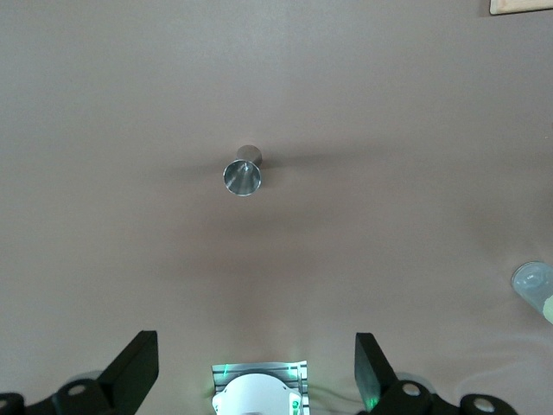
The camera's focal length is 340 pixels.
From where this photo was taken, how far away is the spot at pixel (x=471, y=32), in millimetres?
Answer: 471 millimetres
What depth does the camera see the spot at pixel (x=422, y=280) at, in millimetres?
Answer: 622 millimetres
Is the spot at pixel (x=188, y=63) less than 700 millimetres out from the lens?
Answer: yes
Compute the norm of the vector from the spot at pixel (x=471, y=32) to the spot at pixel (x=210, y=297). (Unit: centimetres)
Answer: 60.2 centimetres
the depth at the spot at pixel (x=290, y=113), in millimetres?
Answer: 511 millimetres
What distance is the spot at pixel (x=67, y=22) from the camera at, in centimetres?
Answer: 46.3 centimetres
